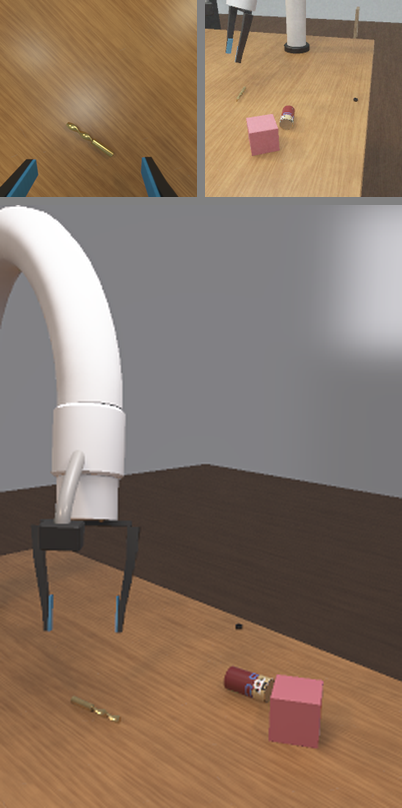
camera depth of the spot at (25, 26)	8 in
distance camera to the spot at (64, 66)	7 in
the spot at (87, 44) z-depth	7 in
